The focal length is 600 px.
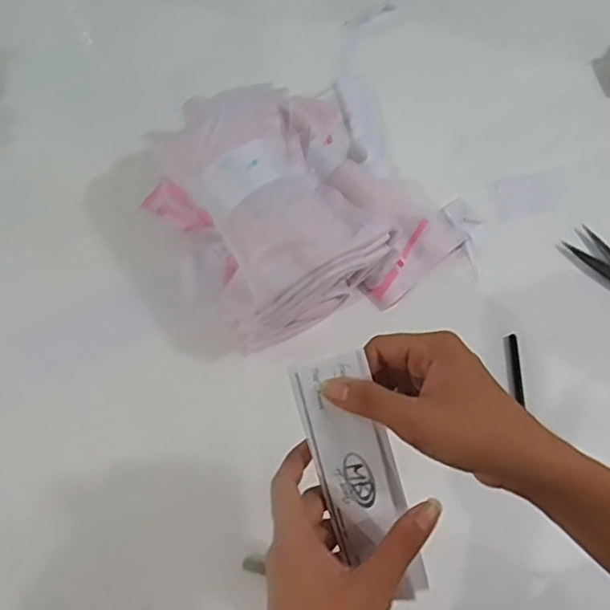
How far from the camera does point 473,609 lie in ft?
1.758

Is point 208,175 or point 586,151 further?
point 586,151

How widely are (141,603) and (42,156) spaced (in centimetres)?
57.5

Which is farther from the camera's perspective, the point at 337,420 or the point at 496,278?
the point at 496,278

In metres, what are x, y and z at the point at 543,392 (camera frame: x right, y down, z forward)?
(0.246, 0.090, 0.615)

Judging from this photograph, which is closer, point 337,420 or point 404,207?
point 337,420

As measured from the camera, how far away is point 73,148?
32.01 inches

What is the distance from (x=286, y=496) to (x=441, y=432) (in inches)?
4.12

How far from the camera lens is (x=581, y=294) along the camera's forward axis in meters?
0.657

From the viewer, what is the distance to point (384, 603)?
1.092 ft

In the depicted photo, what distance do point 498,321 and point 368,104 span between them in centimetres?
32.4

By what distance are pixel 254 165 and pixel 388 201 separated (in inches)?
6.70

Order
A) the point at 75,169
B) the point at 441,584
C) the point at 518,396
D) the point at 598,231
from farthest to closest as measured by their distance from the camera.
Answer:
1. the point at 75,169
2. the point at 598,231
3. the point at 518,396
4. the point at 441,584

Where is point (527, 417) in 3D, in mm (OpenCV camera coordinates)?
(133, 67, 355)

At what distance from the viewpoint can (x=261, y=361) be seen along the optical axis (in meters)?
0.635

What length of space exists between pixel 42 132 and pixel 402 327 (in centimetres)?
56.3

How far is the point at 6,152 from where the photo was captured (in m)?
0.799

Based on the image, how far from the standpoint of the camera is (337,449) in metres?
0.388

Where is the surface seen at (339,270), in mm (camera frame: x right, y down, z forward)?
(31, -31, 540)

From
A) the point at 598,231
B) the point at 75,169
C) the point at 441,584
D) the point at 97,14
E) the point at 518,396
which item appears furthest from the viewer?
the point at 97,14

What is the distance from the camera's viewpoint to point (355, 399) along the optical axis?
1.219ft

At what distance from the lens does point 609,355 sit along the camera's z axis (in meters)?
0.628

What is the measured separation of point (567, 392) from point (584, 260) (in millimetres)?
160
